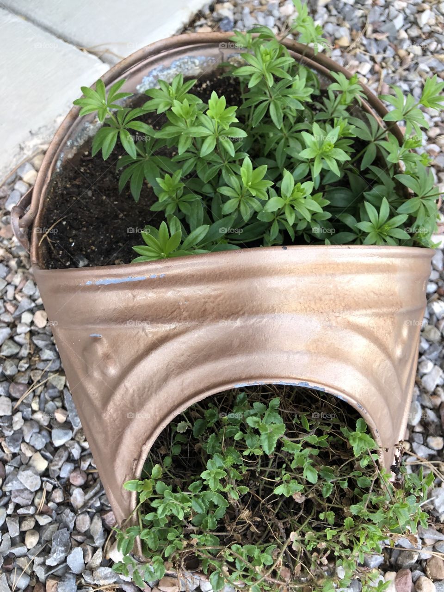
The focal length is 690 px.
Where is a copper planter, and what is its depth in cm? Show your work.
Pixel: (225, 310)
Opposite edges: (40, 285), (416, 335)
Span in pixels = √((416 - 40)² + (335 - 285)²) = 379 px
Actual span ≈ 36.4 cm
Distance = focal length × actual span / span in pixels = 690 × 36.4 / 379 = 66.3 cm
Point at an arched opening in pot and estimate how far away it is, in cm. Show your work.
Pixel: (255, 484)
Opposite edges: (140, 524), (373, 442)
Span in pixels = √((373 - 140)² + (524 - 442)²) = 247 px
Actual span ≈ 25.7 cm
Distance = focal length × actual span / span in pixels = 690 × 25.7 / 247 = 71.8 cm
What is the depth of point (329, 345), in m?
0.652
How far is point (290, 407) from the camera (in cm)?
76.0
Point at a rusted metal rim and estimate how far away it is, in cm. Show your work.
Pixel: (143, 56)
Opposite edges: (12, 216), (326, 56)
Span in pixels = √((326 - 12)² + (216 - 56)²) = 352 px
Actual span ≈ 43.9 cm
Distance = focal length × actual span / span in pixels = 690 × 43.9 / 352 = 86.1 cm
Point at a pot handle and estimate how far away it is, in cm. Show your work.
Pixel: (18, 218)
Opposite edges: (23, 247), (29, 188)
Span in pixels = √((29 - 23)² + (247 - 188)²) = 59 px
Actual span ≈ 7.3 cm
Distance = focal length × actual span / span in pixels = 690 × 7.3 / 59 = 85.4 cm
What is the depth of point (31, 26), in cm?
108.1
